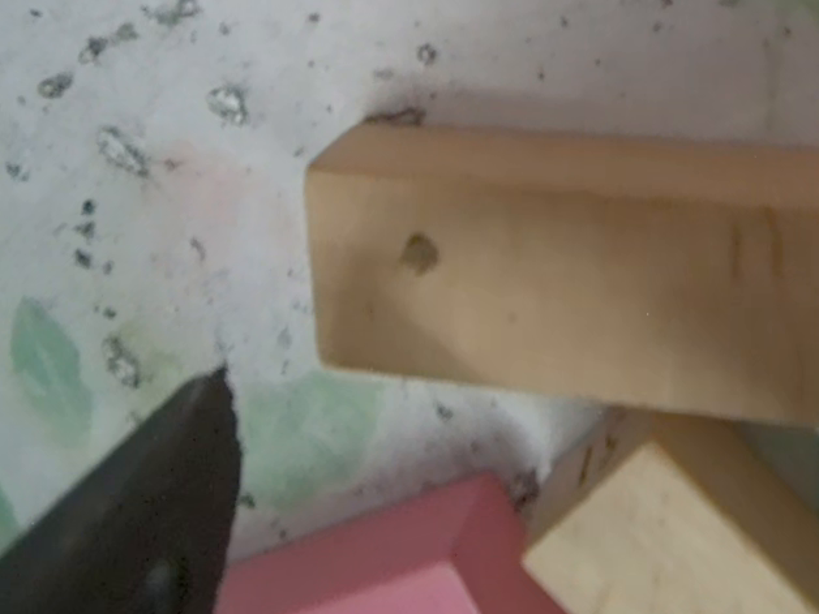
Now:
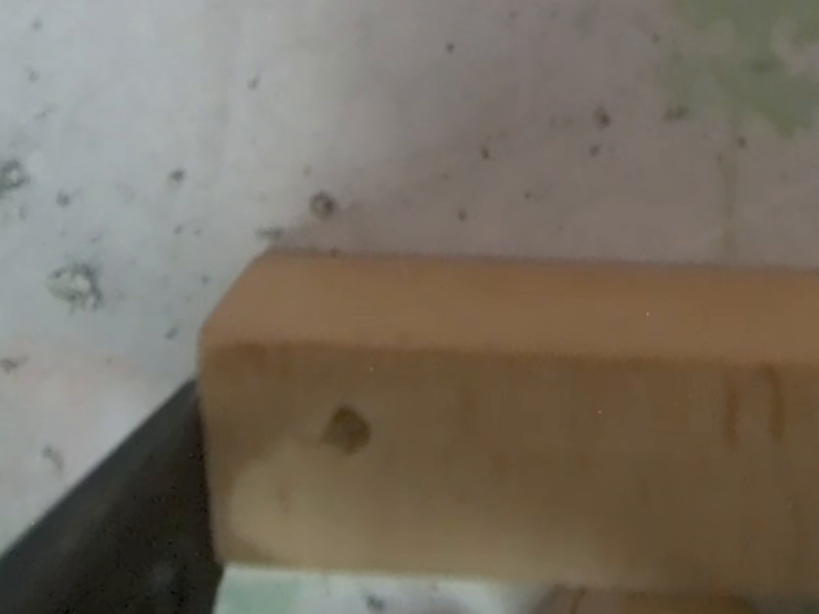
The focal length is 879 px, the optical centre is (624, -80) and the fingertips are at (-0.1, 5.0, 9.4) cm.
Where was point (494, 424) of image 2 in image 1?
[538, 252]
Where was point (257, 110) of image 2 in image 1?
out of view
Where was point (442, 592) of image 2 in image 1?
[499, 408]
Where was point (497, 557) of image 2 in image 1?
[540, 371]
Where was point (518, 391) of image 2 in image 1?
[557, 224]
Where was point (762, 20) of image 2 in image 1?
out of view
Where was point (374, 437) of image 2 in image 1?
[442, 260]
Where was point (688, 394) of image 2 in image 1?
[698, 232]
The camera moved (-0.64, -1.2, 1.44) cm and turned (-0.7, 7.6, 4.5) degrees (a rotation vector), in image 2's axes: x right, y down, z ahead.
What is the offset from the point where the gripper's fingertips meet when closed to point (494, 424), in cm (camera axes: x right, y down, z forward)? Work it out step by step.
Match in image 1: (538, 252)
Lens distortion: small
With the camera's turn undone = (538, 252) rotated by (0.7, -7.6, -4.5) degrees = (445, 257)
Shift in y = 257 - 424 = -167 px
Pixels from centre = 257 - (-80) = 337 px
Depth = (focal length × move down - pixels from centre × move ahead) / shift = (879 × (-1.2) - 337 × 1.44) / (-167) = (-1054.8 - 485.28) / (-167) = -1540.08 / (-167) = 9.2 cm
Right of the camera ≈ -1.4 cm
Down from the camera ≈ 4.9 cm
From the fingertips = (right, down, depth) - fingertips = (-1.4, 4.9, 9.2) - (-0.1, 5.0, 9.4) = (-1.3, -0.1, -0.2) cm
Would the fingertips close on that exact spot? yes
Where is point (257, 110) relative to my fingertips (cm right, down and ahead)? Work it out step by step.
Match in image 1: out of view, so can't triangulate
Estimated depth ≈ 9.8 cm
Right of the camera = (x - centre x) × depth / focal length = (257 - 624) × 9.8 / 879 = -4.1 cm
Down from the camera = (y - centre y) × depth / focal length = (110 - (-80)) × 9.8 / 879 = 2.1 cm
From the fingertips = (right, down, depth) - fingertips = (-4.1, 2.1, 9.8) - (-0.1, 5.0, 9.4) = (-4.0, -2.9, 0.4) cm
Would the fingertips close on that exact spot? no
